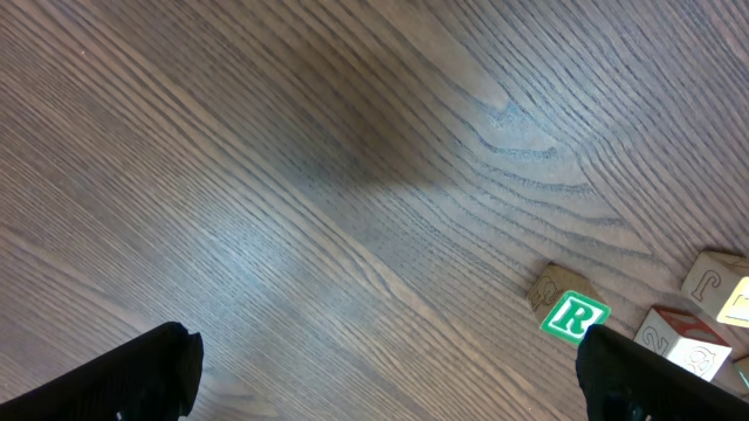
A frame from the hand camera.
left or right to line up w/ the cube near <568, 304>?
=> right
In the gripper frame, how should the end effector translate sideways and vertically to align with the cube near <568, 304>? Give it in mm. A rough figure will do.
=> right 109 and down 70
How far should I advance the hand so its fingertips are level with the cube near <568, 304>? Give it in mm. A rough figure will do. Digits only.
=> 99
